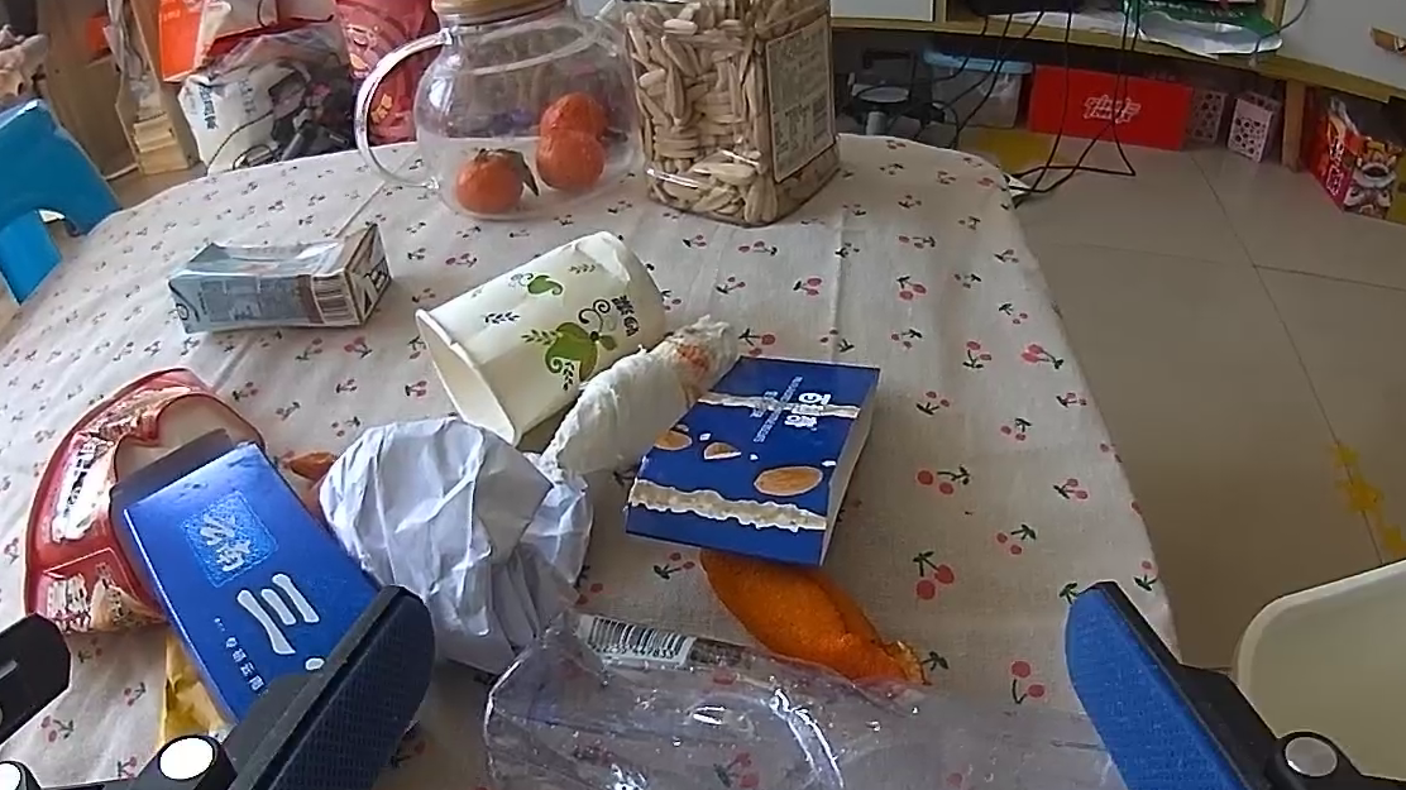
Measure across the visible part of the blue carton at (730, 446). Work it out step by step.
Physical span ≈ 5.8 cm
Edge pixels: (665, 434), (851, 470)
Span in pixels = √((851 − 665)² + (470 − 434)²) = 189 px
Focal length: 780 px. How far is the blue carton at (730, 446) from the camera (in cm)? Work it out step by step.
Depth = focal length × physical span / span in pixels = 780 × 5.8 / 189 = 23.9 cm
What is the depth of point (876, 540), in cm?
24.7
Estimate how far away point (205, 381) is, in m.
0.328
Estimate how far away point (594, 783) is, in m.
0.153
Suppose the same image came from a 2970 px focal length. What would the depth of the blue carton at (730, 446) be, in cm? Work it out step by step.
Depth = focal length × physical span / span in pixels = 2970 × 5.8 / 189 = 91.1 cm
